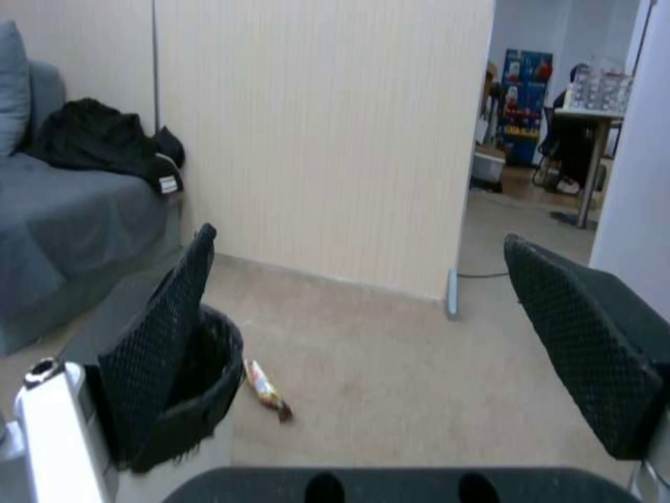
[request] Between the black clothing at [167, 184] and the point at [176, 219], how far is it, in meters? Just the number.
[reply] 0.189
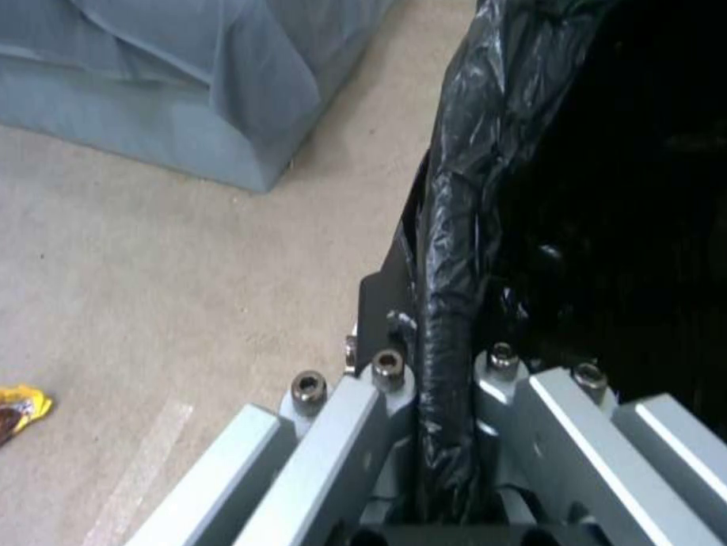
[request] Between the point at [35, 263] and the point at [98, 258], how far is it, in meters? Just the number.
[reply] 0.132
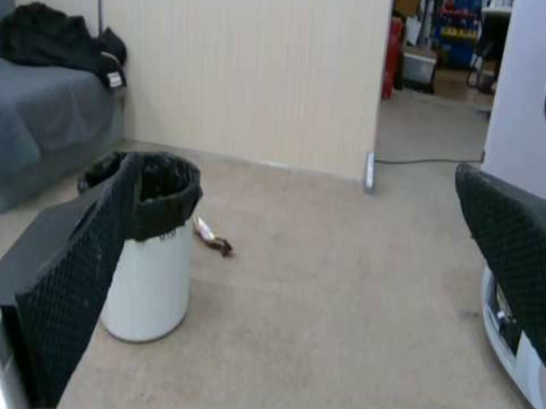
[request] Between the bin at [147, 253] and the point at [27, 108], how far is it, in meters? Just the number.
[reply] 0.724
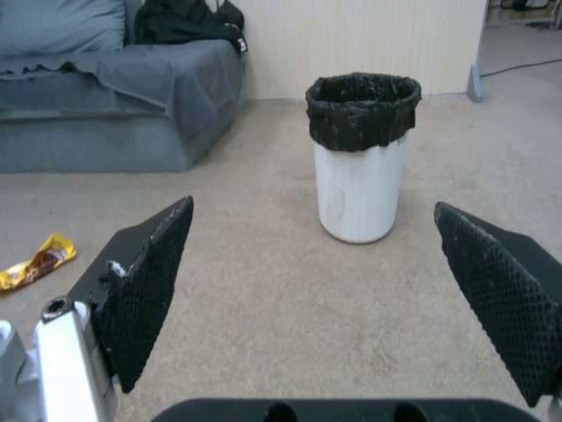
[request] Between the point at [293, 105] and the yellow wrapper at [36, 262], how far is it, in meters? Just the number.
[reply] 1.205
